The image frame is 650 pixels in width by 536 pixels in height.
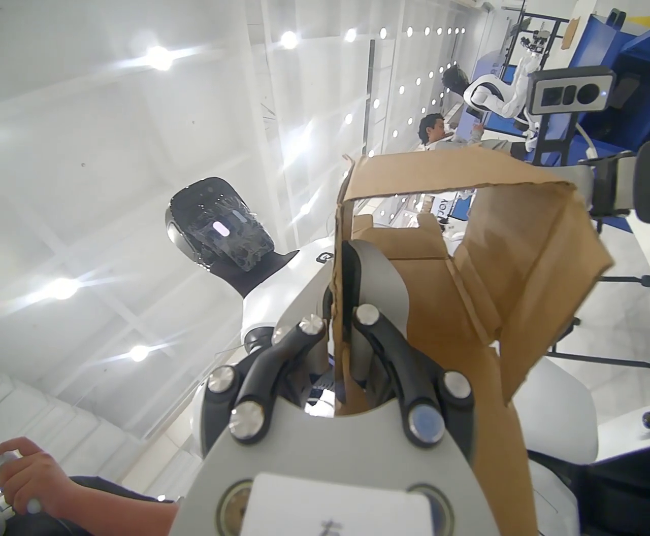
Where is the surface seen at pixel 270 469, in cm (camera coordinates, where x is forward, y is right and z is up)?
(4.9, -1.3, -4.6)

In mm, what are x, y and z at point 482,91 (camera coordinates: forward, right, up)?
(1862, 1188, 1312)

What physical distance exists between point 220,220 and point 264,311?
0.215m

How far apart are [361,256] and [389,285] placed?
0.062ft

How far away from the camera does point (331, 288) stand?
10.5cm

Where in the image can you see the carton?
[509,253]

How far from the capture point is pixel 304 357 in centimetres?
8.0

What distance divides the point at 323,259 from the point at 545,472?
504mm

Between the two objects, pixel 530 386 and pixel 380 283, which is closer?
pixel 380 283

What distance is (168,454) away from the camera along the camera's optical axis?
10.081 ft

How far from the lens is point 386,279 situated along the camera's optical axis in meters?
0.107

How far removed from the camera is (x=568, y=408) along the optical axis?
1.297 feet

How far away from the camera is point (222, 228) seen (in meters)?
0.482

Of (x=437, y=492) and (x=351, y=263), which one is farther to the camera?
(x=351, y=263)

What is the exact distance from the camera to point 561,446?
35.9 cm

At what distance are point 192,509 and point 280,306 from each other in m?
0.360

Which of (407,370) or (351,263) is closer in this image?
(407,370)

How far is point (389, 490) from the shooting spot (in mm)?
46
